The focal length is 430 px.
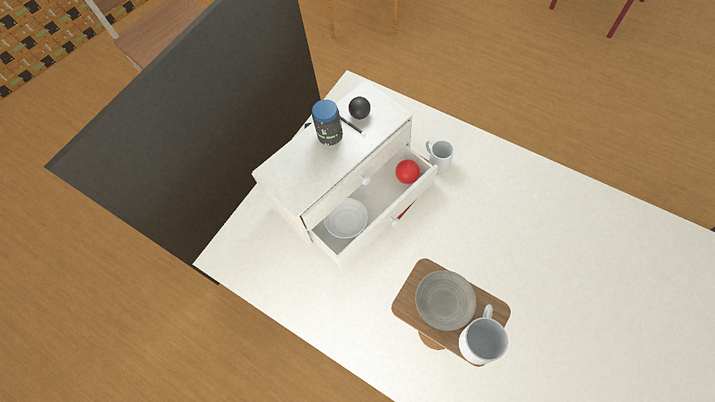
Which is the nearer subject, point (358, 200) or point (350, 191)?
point (350, 191)

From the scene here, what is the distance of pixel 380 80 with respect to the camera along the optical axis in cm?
246.3

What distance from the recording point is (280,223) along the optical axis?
55.94 inches

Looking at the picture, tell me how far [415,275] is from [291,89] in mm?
1073

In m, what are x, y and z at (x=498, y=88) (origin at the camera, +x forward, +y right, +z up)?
(2.379, 0.788, 0.632)

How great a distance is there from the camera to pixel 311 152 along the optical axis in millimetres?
1246

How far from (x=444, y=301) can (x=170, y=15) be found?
2.014 meters

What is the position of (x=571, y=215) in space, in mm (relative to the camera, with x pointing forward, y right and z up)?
(1361, 686, -47)

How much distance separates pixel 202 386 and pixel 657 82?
275.7 cm

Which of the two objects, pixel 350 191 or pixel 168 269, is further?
pixel 168 269

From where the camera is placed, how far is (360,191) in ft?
4.710

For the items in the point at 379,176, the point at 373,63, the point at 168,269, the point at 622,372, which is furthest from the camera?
the point at 373,63

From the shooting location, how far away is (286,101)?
1.768m

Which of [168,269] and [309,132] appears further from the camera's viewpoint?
[168,269]

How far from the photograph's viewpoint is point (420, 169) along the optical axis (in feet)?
4.699

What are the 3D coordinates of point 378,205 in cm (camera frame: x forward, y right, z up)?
(140.8, 7.0, -1.5)

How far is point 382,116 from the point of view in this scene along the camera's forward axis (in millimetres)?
1284

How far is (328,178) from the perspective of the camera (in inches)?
47.44

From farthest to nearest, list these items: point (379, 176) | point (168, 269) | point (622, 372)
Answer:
point (168, 269) → point (379, 176) → point (622, 372)

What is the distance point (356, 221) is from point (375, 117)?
1.110 ft

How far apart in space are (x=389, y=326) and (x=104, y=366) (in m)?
1.414

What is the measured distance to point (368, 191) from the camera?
4.703 feet

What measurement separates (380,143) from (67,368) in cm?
175.4
